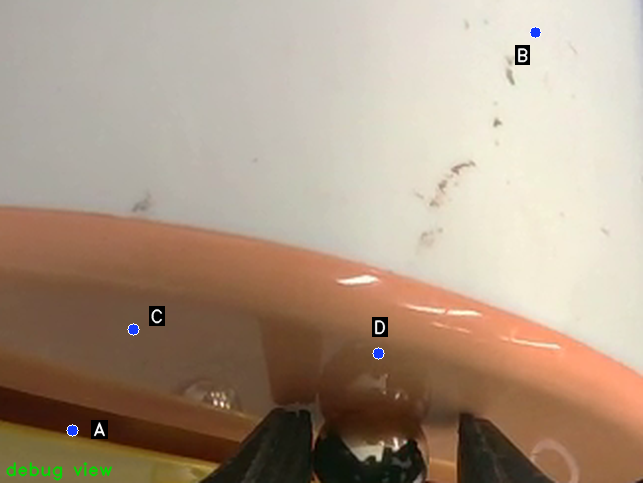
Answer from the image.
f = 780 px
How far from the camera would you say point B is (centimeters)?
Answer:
14.6 cm
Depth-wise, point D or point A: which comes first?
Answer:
point D
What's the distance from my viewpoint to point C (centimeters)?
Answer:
11.4 cm
